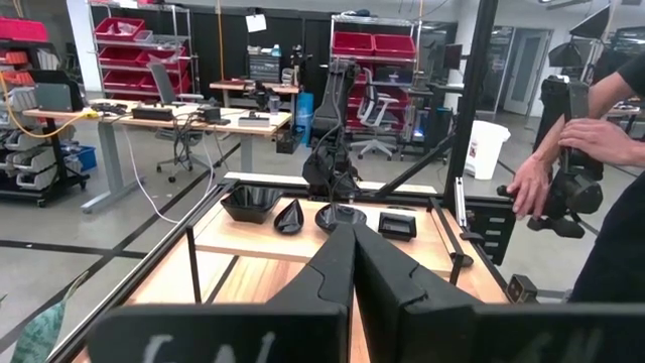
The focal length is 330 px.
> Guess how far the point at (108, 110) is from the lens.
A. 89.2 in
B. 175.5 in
A. 89.2 in
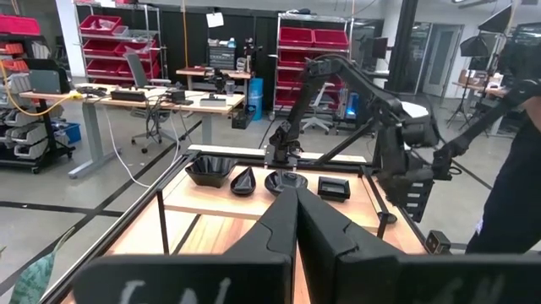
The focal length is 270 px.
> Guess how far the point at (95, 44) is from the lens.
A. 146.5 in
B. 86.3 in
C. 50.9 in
A. 146.5 in
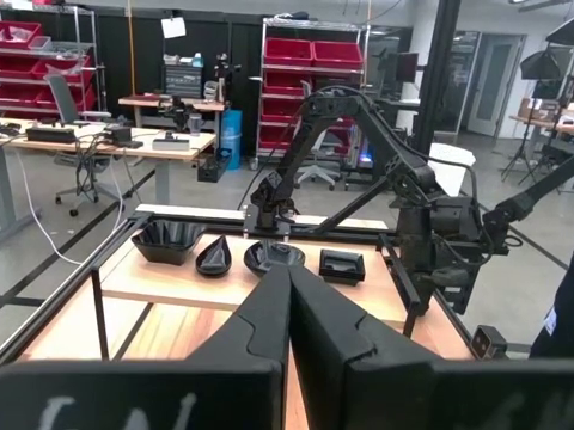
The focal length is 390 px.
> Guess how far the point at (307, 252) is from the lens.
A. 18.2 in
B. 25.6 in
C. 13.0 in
B. 25.6 in
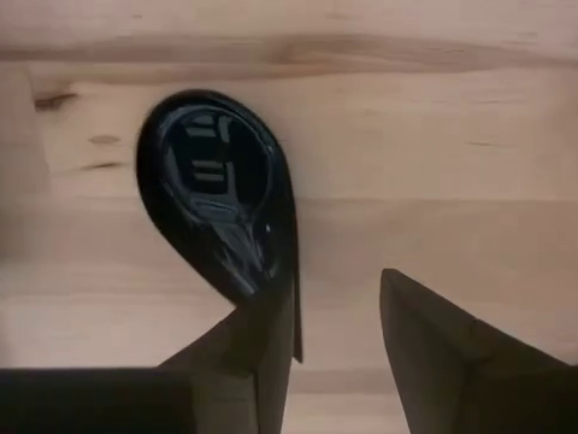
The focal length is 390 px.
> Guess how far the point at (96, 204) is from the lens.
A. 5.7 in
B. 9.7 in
A. 5.7 in
